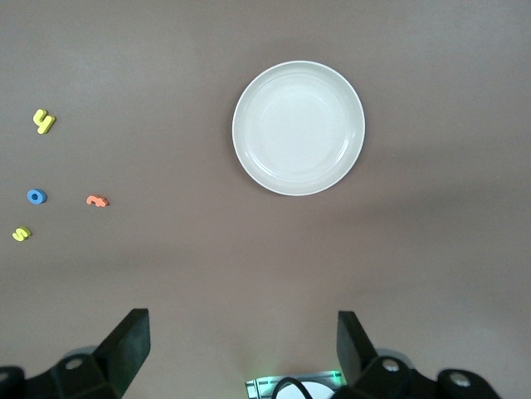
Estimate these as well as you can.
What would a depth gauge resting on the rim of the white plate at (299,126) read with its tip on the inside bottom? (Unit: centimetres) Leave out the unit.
1.7
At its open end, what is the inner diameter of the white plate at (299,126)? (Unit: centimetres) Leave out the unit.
18.7
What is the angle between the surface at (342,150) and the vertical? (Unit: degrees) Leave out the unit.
67
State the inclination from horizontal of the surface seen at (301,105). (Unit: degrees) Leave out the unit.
1
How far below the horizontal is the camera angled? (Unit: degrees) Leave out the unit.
73
